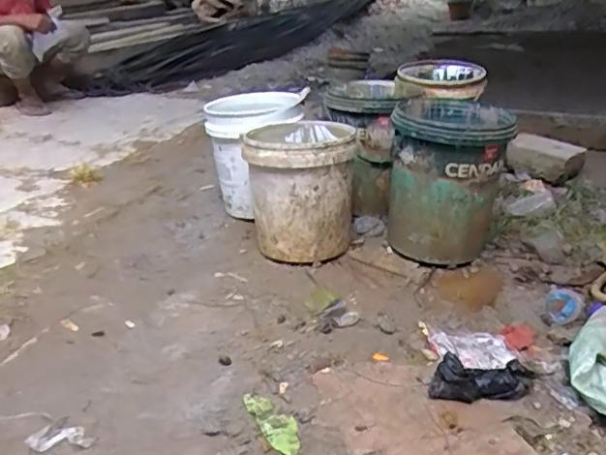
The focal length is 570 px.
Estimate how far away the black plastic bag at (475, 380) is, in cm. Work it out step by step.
Opposite edges: (433, 374), (531, 386)
Real size ~ 18.4 cm
Apparent size = sqrt((531 - 433)**2 + (386 - 374)**2) = 99 px
Distance from the camera = focal length * real size / apparent size = 570 * 18.4 / 99 = 105.9 cm
